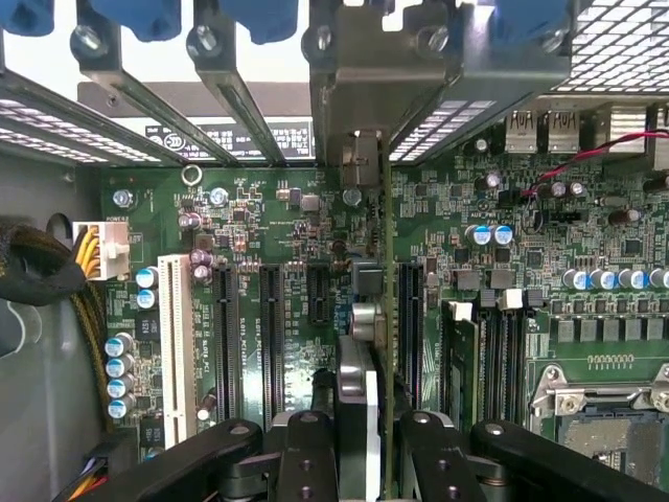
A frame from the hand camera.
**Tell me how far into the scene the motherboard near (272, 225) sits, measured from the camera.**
0.181 m

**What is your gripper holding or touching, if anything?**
An expansion card

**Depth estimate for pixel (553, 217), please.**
0.175 m

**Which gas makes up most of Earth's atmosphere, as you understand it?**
Nitrogen

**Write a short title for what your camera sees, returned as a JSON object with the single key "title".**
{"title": "Robot at Work Inside a Desktop Computer"}

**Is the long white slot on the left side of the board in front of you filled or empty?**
Empty

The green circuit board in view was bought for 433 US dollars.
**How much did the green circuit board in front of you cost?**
The green circuit board cost 433 US dollars.

